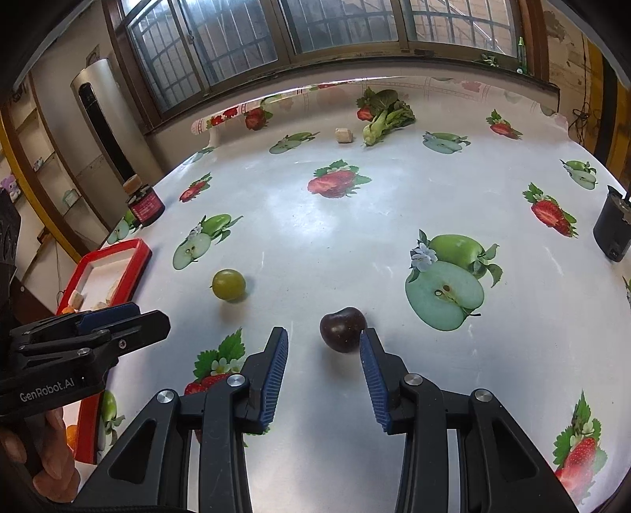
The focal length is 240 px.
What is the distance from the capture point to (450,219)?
0.654 feet

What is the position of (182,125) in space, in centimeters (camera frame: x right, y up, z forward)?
(-102.2, 107.8, 133.2)

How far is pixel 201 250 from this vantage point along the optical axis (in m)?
0.25

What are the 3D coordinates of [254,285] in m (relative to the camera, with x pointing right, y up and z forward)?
(-0.056, -0.012, 0.200)

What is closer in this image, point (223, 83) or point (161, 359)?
point (161, 359)

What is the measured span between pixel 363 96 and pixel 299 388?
0.51 m

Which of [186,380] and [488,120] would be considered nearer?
[186,380]

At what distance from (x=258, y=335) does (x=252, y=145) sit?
16.73 inches

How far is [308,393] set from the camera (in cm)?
13.7

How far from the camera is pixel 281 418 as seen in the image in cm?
12.9

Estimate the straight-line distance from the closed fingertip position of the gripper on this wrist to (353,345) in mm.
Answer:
21

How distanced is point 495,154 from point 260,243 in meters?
0.35

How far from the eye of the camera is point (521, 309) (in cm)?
13.1

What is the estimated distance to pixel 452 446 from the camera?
0.10 m

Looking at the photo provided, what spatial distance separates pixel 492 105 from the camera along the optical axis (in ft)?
1.01

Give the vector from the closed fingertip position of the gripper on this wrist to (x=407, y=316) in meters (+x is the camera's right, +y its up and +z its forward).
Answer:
(0.056, 0.007, 0.025)

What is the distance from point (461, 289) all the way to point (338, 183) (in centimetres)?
18.1

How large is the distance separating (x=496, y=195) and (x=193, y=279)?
13.30 inches

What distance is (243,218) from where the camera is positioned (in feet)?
0.88

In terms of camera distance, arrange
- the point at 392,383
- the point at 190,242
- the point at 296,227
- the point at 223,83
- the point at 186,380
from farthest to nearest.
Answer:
the point at 223,83 → the point at 190,242 → the point at 296,227 → the point at 186,380 → the point at 392,383

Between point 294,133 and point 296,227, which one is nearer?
point 296,227

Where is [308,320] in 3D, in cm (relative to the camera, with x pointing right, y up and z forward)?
(-0.9, -3.4, 16.9)

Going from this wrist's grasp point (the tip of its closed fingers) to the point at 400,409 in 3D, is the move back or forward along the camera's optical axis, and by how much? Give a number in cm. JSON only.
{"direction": "back", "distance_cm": 6.1}

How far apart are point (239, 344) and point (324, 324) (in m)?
0.07

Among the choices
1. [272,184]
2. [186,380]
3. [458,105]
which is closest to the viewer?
[186,380]

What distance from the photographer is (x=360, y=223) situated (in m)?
0.22

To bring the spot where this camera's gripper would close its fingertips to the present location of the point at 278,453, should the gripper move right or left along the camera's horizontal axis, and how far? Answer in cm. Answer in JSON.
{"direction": "left", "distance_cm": 2.7}
